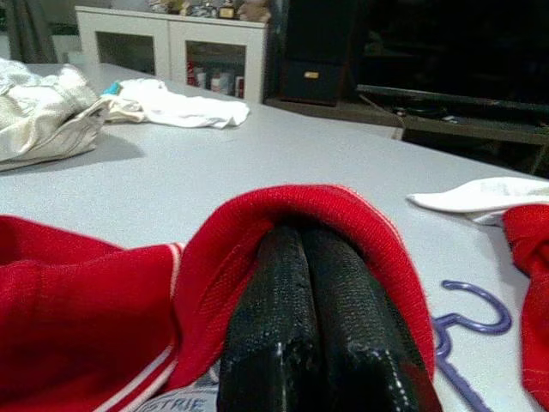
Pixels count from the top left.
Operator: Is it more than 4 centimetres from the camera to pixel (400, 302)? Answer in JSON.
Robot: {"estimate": true}
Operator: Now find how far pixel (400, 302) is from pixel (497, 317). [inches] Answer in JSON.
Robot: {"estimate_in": 9.3}
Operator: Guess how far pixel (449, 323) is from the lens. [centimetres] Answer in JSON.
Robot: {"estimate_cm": 25.0}
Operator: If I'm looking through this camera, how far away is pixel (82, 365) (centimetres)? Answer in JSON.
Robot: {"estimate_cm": 13.7}
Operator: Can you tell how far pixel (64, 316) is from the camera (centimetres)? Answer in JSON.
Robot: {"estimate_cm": 12.2}
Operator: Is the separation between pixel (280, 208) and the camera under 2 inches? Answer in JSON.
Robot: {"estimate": false}
